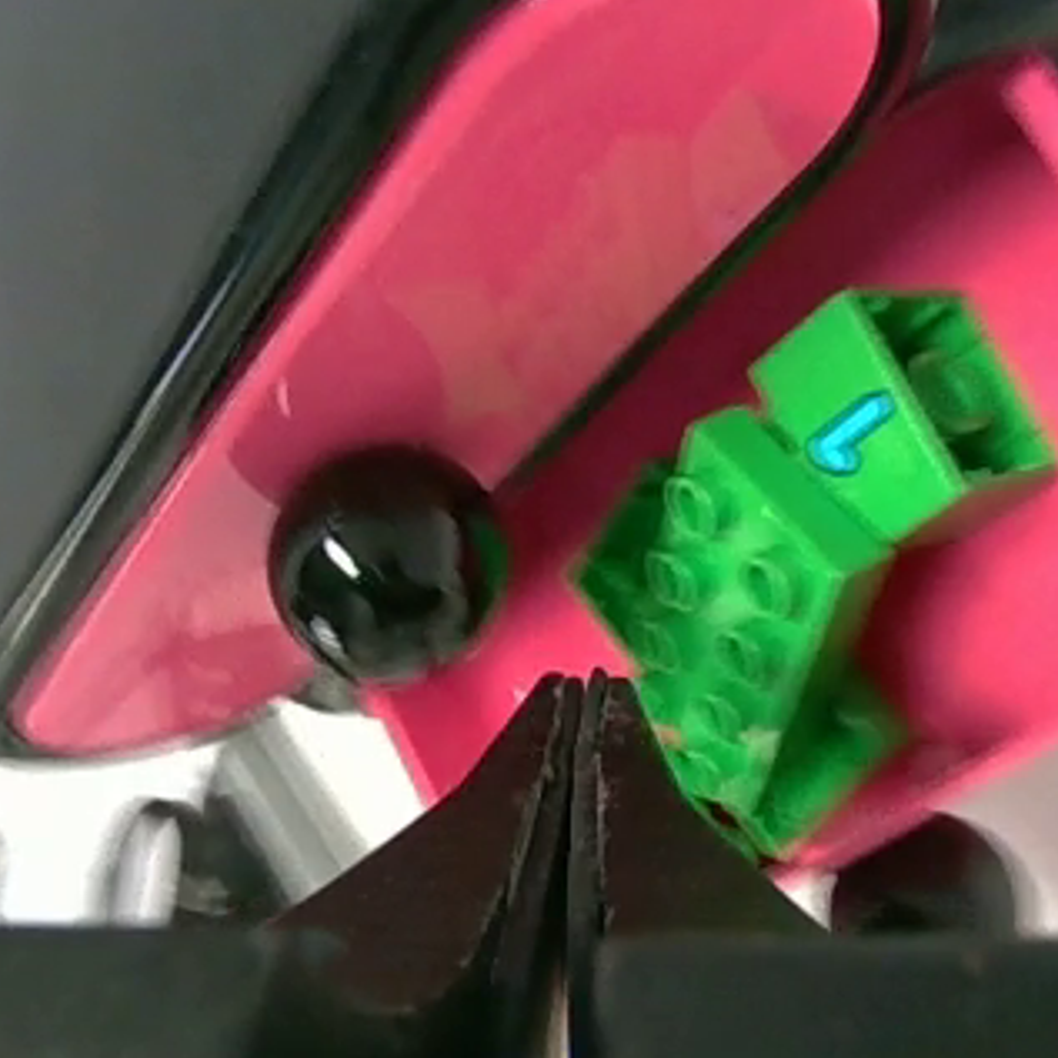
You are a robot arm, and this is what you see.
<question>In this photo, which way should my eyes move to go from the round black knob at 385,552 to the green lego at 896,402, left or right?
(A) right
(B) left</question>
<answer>A</answer>
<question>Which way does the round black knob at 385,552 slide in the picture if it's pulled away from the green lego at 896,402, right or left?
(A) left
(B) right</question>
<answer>A</answer>
